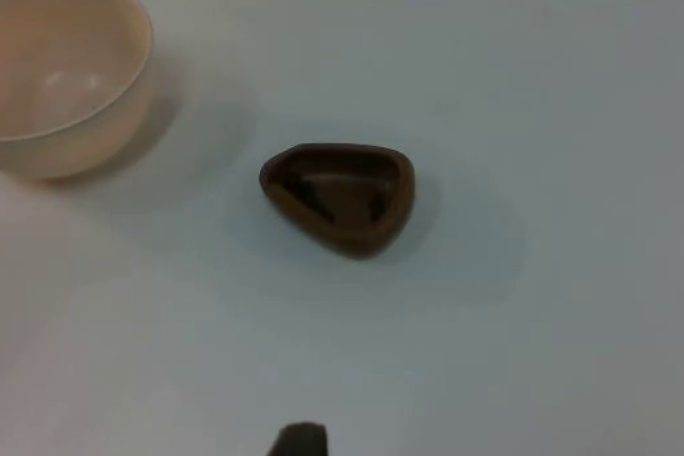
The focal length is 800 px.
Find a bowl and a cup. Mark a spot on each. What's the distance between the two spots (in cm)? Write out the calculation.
Bowl: pixel (41, 74), depth ≈ 54.9 cm
Cup: pixel (340, 195), depth ≈ 49.0 cm
Gap across the image ≈ 22.2 cm
Depth gap = 54.9 − 49.0 = 5.9 cm
Straight-line distance = √(gap across the image² + depth gap²) = √(22.2² + 5.9²) = 23.0 cm
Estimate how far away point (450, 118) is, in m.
0.53
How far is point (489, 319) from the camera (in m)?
0.44
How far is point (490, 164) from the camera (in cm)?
50.4
